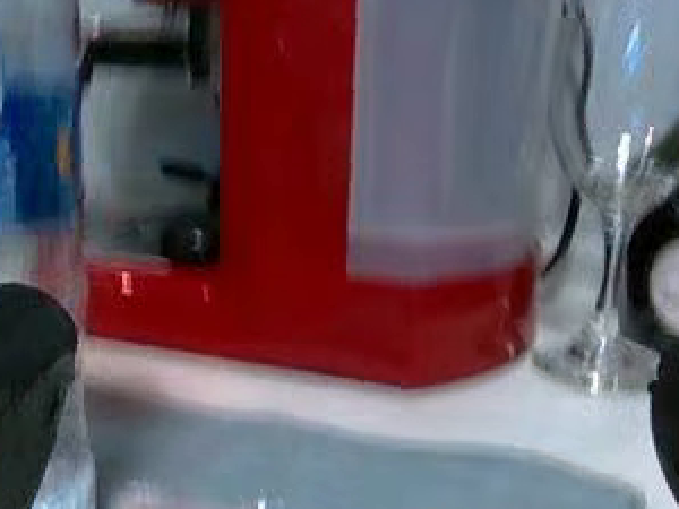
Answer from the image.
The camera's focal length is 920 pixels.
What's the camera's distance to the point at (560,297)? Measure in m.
About 0.513 m.
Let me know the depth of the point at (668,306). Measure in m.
About 0.463 m.
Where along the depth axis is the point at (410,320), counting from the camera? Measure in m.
About 0.411 m.
